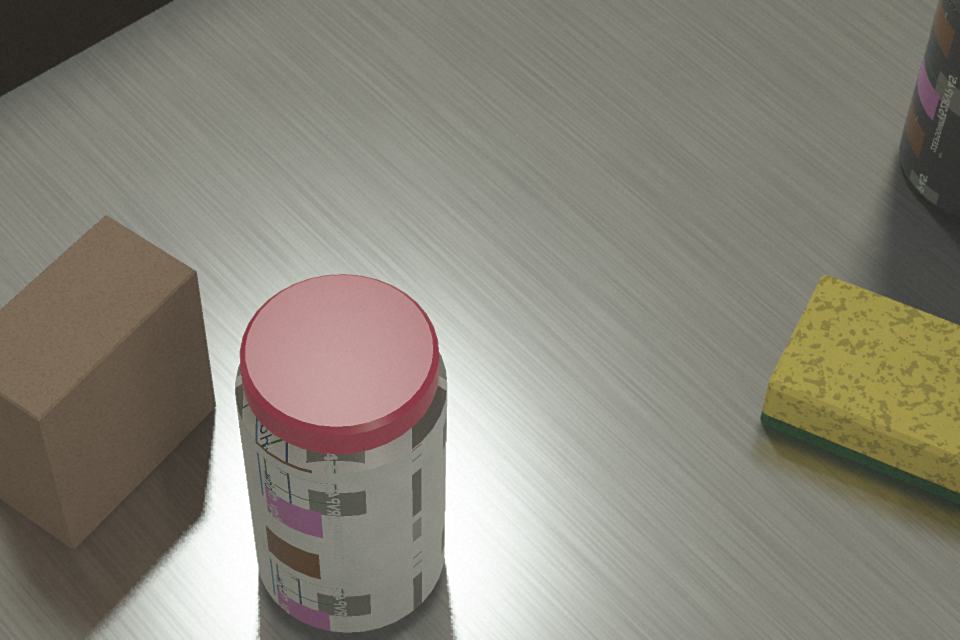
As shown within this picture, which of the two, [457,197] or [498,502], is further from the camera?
[457,197]

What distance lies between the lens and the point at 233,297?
2.785ft

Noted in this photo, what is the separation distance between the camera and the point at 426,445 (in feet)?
2.220

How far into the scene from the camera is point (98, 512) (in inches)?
30.52

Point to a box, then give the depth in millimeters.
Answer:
(98,378), 724 millimeters

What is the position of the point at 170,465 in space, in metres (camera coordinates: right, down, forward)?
(-0.121, 0.057, 0.798)

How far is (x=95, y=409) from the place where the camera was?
0.733 m

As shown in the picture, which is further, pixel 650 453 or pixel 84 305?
pixel 650 453

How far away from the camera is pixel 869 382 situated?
0.795m

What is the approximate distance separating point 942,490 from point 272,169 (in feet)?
1.041

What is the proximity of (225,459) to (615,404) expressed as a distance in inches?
6.19

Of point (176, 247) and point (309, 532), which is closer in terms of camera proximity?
point (309, 532)

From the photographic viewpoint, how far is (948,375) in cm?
79.8

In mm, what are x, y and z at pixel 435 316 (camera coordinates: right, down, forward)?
(-18, -1, 845)

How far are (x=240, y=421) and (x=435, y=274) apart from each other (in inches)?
7.73

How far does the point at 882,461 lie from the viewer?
79.6cm

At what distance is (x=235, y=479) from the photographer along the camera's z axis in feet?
2.608

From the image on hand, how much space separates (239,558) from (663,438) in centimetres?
17.4
